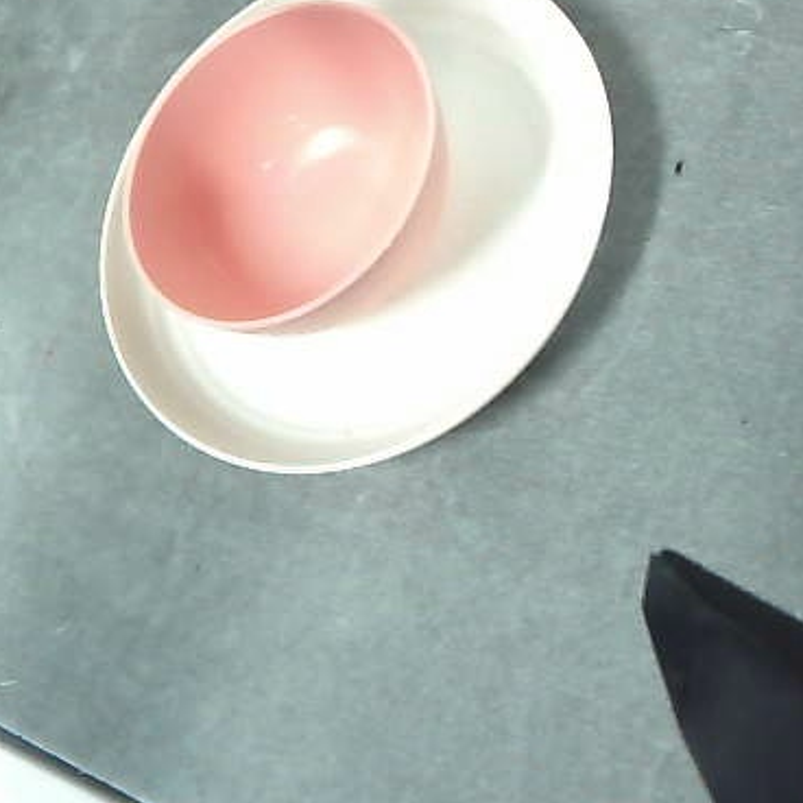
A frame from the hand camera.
<question>If the hand keeps moving straight where it points, how far until the fingertips are level with the bowl at x=282, y=160? In mm, please.</question>
<answer>289 millimetres</answer>
<question>Left or right: where is the plate at x=376, y=374 relative to the jaws?</question>
<answer>right</answer>
<question>How far does the arm still need to advance before the fingertips are even with the plate at x=376, y=374? In mm, please.</question>
<answer>214 millimetres</answer>
